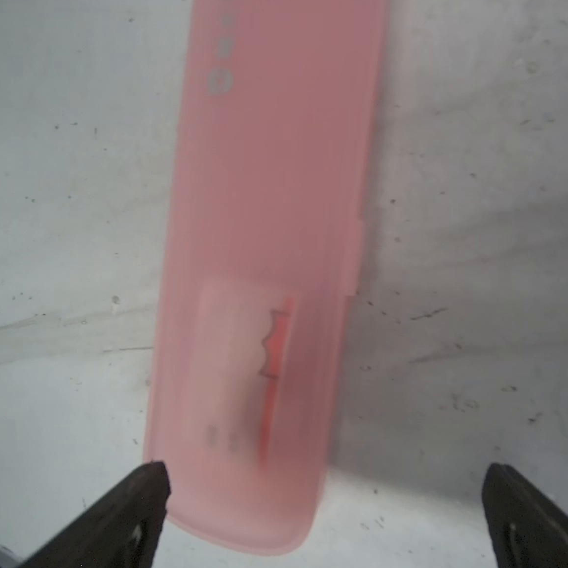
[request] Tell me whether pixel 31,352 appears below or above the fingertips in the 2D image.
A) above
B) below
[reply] A
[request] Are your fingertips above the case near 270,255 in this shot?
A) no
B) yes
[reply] A
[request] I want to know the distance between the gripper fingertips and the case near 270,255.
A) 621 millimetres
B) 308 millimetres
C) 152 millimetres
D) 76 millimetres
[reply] D
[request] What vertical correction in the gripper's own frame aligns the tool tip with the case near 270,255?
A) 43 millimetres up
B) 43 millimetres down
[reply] A
